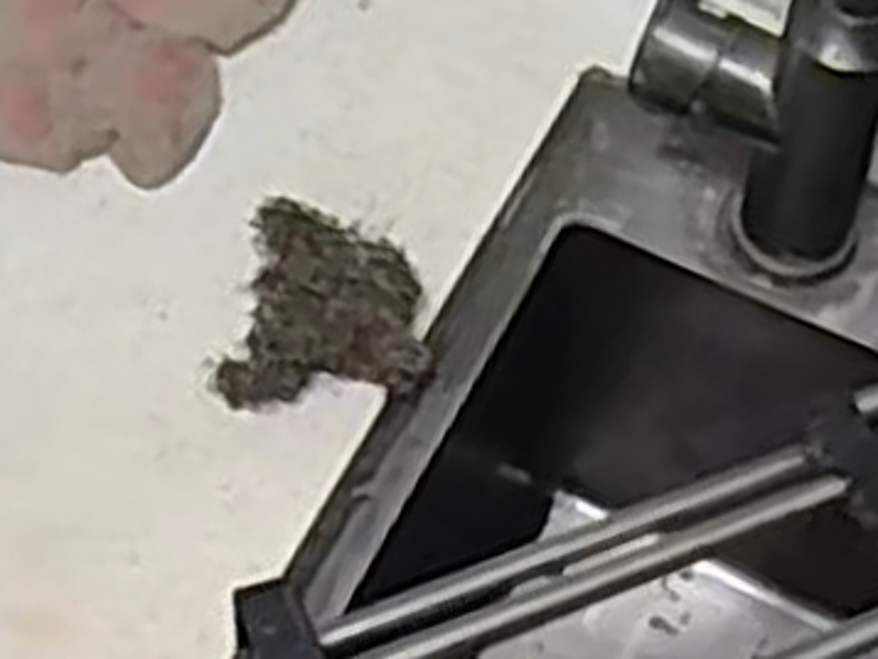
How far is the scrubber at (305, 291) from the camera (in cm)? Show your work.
Edges: (214, 365), (422, 365)
Physical size ≈ 7.2 cm
Size in pixels = 422 − 214 = 208 px
Focal length ≈ 1840 px
Distance = focal length × physical size ÷ size in pixels = 1840 × 7.2 ÷ 208 = 63.7 cm
